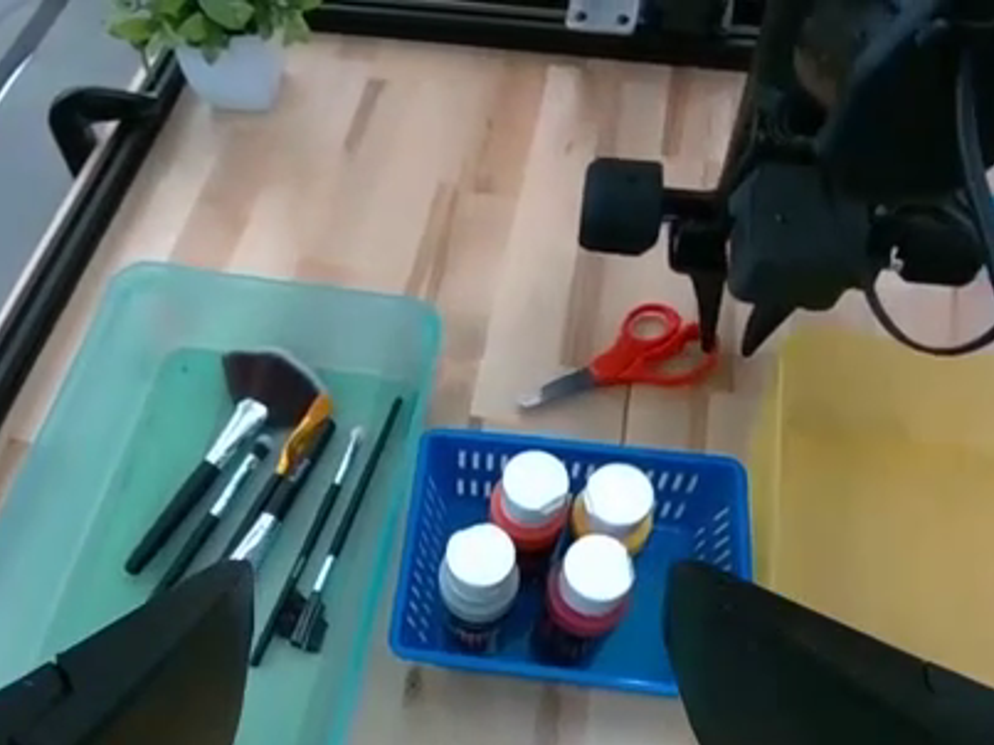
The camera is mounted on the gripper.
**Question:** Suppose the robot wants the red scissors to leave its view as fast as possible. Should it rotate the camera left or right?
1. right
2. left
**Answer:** 2.

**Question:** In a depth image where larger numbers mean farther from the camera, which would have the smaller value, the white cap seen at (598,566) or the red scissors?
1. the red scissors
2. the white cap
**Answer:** 2.

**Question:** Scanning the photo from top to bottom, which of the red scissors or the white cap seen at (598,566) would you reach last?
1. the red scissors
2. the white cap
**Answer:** 2.

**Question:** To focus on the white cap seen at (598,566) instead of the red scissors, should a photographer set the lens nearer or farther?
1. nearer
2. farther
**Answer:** 1.

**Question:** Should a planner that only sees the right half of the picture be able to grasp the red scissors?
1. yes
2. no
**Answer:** 1.

